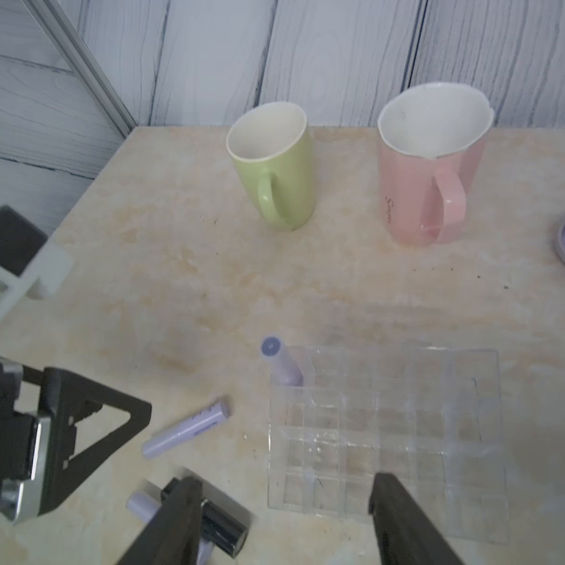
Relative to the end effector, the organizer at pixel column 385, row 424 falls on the right.
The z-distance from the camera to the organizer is 251 mm.
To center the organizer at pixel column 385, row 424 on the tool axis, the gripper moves 78 mm right and 106 mm down.
